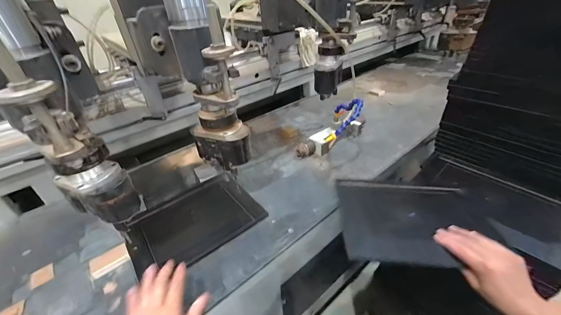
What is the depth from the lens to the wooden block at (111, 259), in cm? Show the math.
Edges: (90, 272), (128, 252)
Real size across the view: about 9.0 cm
Size in the image = sqrt((128 - 90)^2 + (272 - 252)^2) = 43 px
Focal length: about 250 px
Depth = focal length * real size / size in the image = 250 * 9.0 / 43 = 52.3 cm
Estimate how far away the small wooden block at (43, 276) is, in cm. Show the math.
Edges: (29, 282), (53, 270)
Real size across the view: about 5.7 cm
Size in the image = sqrt((53 - 29)^2 + (282 - 270)^2) = 27 px
Depth = focal length * real size / size in the image = 250 * 5.7 / 27 = 52.8 cm
